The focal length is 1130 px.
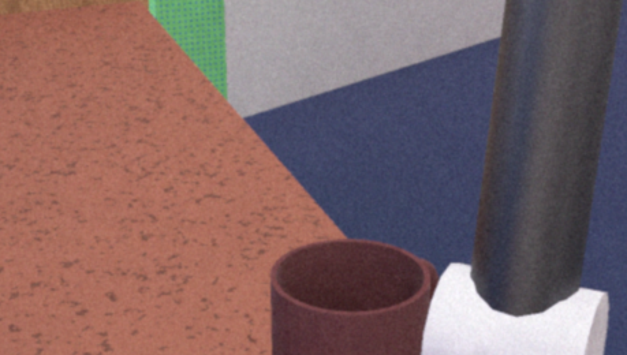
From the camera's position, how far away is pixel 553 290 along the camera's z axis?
441 millimetres

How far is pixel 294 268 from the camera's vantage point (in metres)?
0.608

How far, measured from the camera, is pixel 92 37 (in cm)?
133.7

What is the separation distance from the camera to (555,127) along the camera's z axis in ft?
1.405

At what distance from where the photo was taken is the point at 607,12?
16.68 inches

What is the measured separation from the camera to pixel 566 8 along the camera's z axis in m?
0.420
